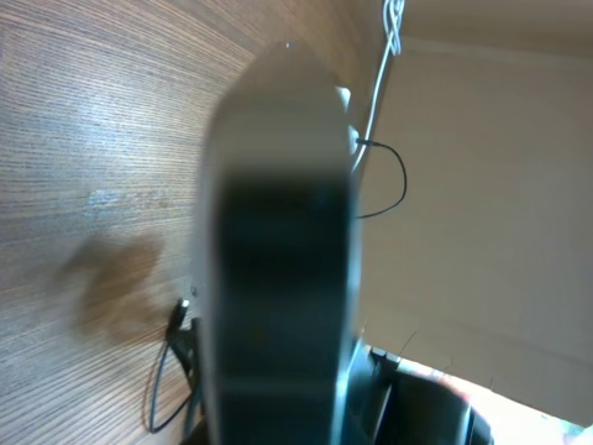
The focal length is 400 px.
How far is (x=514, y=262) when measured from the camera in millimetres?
945

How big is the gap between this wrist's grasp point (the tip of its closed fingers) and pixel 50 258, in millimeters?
224

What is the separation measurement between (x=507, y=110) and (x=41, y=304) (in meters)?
0.951

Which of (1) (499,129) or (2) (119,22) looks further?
(1) (499,129)

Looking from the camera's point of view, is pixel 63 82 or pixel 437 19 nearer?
pixel 63 82

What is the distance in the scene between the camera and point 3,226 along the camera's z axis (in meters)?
0.221

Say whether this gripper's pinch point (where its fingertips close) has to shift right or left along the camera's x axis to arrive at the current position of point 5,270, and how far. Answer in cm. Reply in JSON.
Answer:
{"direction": "left", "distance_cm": 16.7}

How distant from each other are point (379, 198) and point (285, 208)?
99.8 cm

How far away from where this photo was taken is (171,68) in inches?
12.15

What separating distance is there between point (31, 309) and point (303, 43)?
0.421 m

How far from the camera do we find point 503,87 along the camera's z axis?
0.890 m

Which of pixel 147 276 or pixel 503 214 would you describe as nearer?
pixel 147 276

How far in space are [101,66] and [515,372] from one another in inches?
42.40

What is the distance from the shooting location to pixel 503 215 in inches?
36.93

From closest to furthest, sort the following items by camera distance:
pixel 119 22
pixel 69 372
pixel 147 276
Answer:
pixel 119 22 < pixel 69 372 < pixel 147 276

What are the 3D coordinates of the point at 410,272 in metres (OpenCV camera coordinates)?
(0.287, 0.126, 1.019)

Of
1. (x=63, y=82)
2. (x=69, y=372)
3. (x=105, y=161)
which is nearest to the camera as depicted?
(x=63, y=82)

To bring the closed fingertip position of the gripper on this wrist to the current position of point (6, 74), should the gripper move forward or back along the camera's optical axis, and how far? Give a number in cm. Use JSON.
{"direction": "forward", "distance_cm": 10.6}

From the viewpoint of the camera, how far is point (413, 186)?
0.993m

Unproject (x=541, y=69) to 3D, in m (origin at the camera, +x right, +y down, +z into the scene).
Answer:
(0.522, -0.325, 0.864)

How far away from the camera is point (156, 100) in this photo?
0.303m

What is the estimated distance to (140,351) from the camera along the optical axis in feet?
1.224

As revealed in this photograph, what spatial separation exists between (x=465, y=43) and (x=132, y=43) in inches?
33.11

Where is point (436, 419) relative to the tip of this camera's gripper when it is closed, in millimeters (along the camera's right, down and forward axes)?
(98, 99, 176)

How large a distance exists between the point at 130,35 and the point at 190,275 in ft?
0.779

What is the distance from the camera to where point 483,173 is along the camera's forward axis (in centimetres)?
93.7

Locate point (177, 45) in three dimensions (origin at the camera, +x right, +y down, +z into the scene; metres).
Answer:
(-0.093, -0.138, 0.307)
